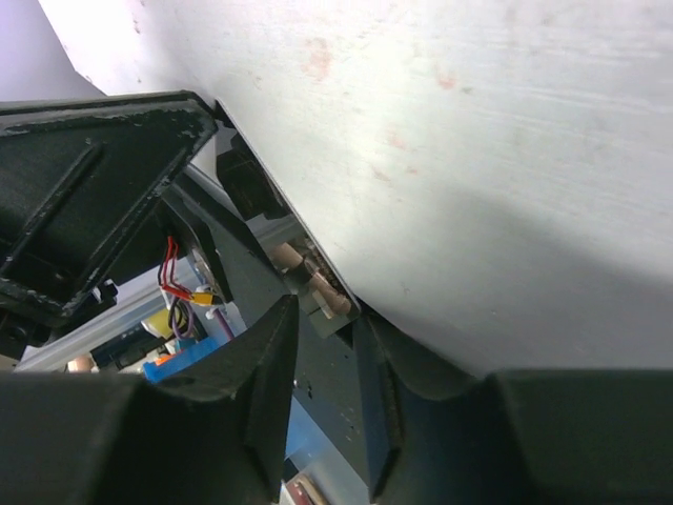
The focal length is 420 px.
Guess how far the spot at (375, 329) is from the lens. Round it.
about 11 cm
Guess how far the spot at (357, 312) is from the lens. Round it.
about 13 cm
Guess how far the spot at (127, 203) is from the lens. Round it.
about 14 cm
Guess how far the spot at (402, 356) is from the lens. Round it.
about 9 cm
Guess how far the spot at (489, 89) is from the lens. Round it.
about 5 cm
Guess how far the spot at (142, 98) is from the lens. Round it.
about 14 cm
